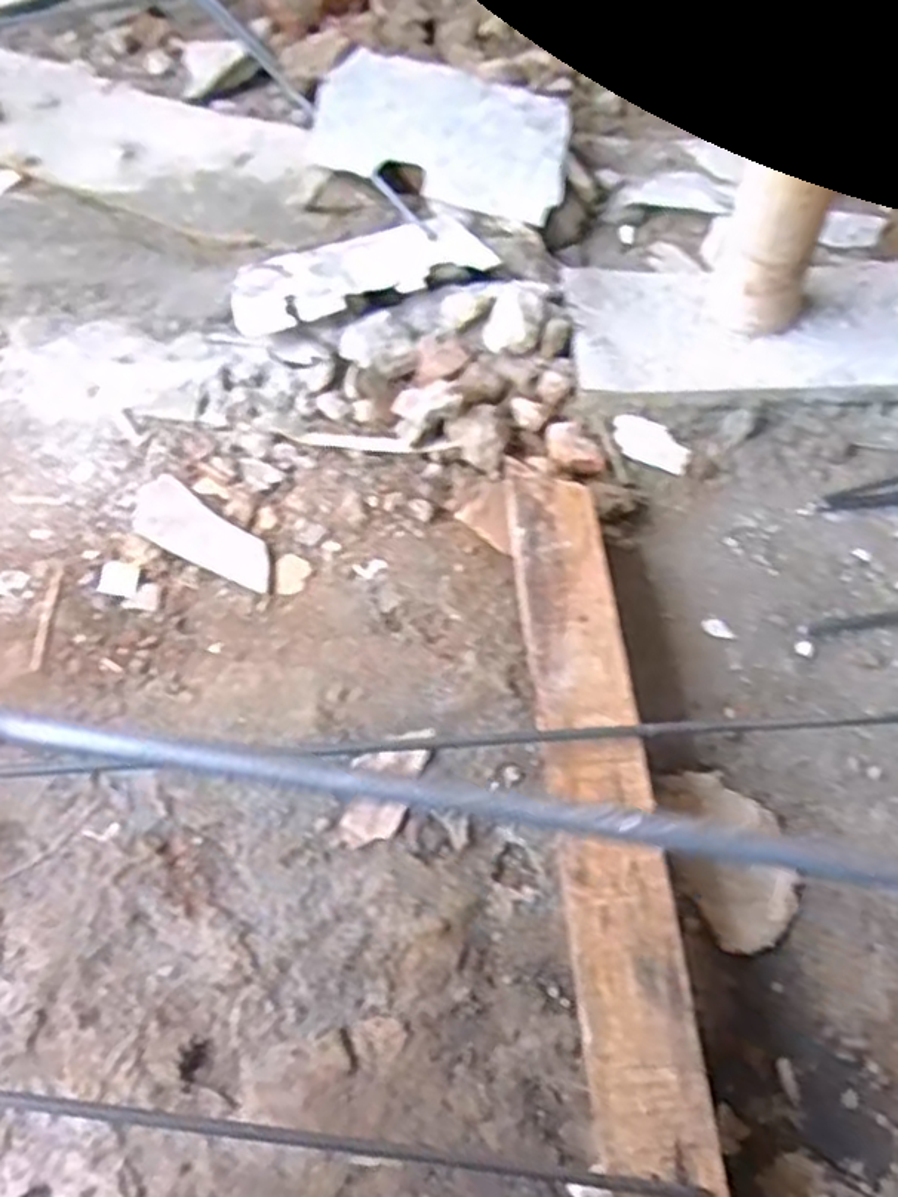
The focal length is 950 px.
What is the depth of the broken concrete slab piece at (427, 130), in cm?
89.8
